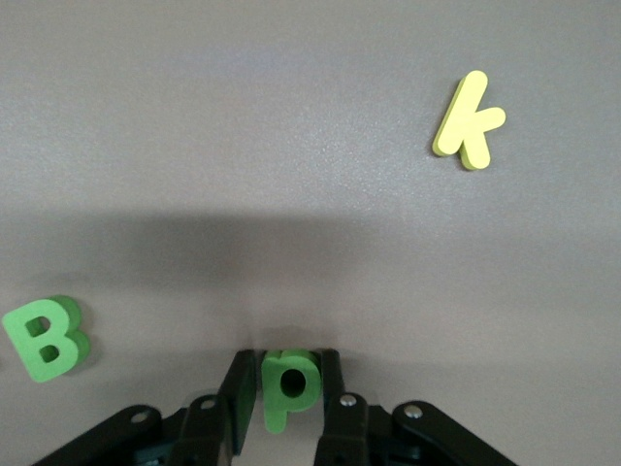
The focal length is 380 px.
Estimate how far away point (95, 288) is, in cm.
15.3
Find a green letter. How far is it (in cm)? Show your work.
Position in the image: (50, 351)
Edges: (33, 302), (67, 370)
Apparent span = √((67 − 33)² + (370 − 302)²) = 76 px
Actual span ≈ 3.0 cm
Depth = focal length × actual span ÷ apparent span = 380 × 3.0 ÷ 76 = 15.0 cm
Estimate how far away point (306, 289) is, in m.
0.154
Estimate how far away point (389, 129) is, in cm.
15.0
